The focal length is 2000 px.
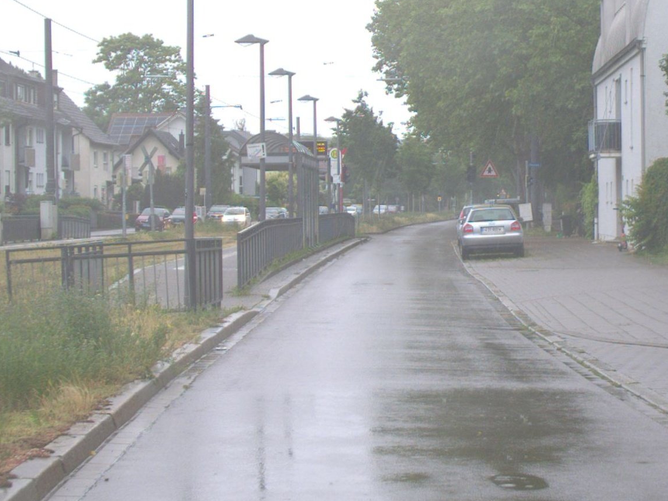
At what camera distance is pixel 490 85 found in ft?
248

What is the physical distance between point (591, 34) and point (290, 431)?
6171 centimetres

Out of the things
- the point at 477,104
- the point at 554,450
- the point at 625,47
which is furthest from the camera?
the point at 477,104

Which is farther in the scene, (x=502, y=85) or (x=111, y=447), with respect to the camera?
(x=502, y=85)

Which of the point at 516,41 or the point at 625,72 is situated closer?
the point at 625,72

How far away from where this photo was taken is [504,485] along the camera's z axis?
10.6 metres

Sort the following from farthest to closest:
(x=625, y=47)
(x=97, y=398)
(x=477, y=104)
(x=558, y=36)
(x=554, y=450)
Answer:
(x=477, y=104) > (x=558, y=36) > (x=625, y=47) > (x=97, y=398) > (x=554, y=450)

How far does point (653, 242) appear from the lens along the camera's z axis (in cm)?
5041

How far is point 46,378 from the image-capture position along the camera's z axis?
13391 mm

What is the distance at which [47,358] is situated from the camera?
1347cm

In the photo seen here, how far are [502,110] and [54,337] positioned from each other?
64.2 meters

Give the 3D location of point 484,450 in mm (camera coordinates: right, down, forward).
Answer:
(909, 1194, 12058)

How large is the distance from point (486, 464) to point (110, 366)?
4237 mm

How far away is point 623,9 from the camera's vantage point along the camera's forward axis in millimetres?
65740

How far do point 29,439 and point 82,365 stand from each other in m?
1.85

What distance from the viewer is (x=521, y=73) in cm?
7478

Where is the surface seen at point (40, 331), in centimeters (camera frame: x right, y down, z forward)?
(-227, 62, 1556)

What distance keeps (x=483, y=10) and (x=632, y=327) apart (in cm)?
5225

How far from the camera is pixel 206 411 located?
14.4 metres

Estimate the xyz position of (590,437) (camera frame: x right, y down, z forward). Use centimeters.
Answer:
(163, 118, 1268)

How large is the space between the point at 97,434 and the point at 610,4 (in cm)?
6164

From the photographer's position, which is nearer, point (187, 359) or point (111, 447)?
point (111, 447)

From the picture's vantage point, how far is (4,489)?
980 cm
